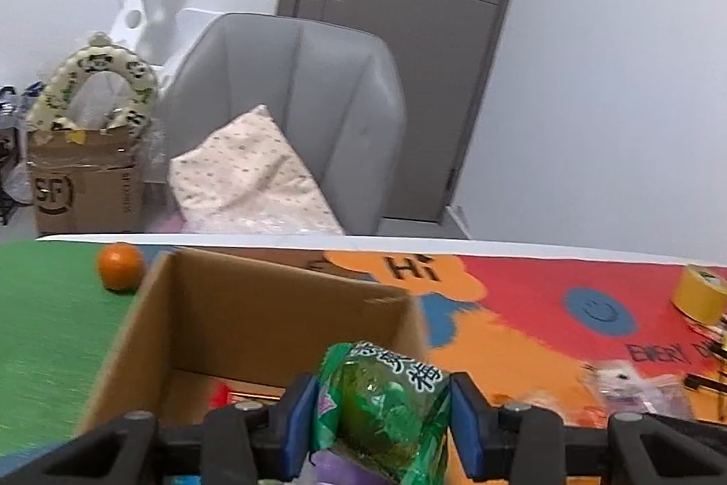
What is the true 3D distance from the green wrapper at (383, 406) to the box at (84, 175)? It's about 1669 millimetres.
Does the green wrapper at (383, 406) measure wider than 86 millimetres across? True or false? false
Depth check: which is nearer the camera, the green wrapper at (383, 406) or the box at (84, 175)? Going with the green wrapper.
